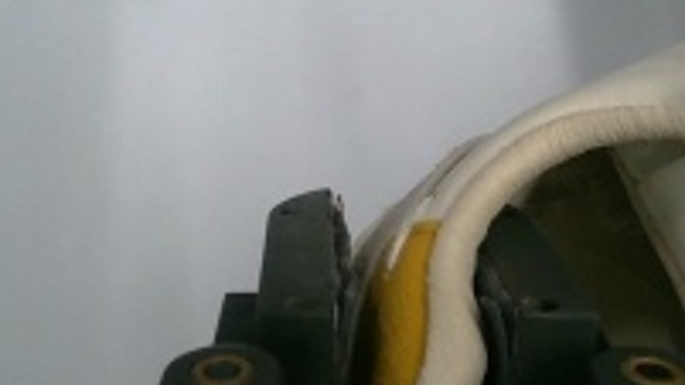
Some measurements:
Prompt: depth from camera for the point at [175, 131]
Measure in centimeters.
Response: 19.3

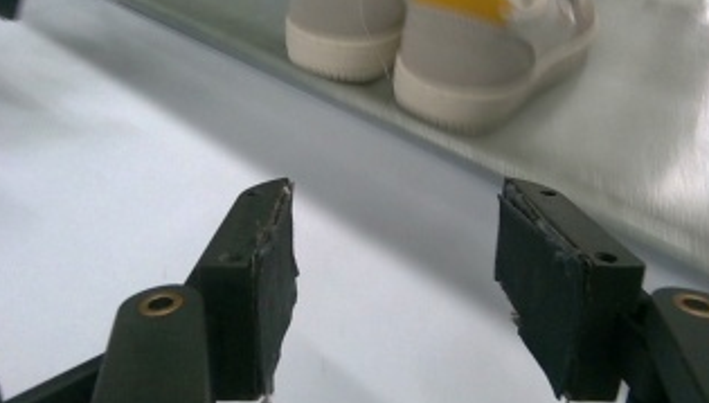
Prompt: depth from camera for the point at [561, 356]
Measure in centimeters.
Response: 7.6

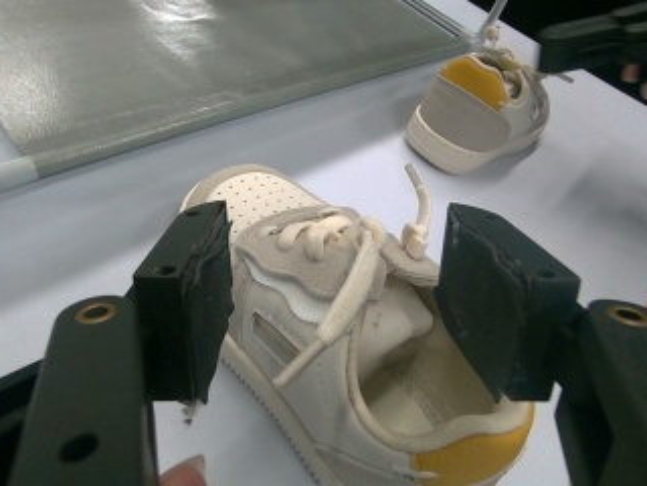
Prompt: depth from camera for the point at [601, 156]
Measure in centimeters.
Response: 39.5

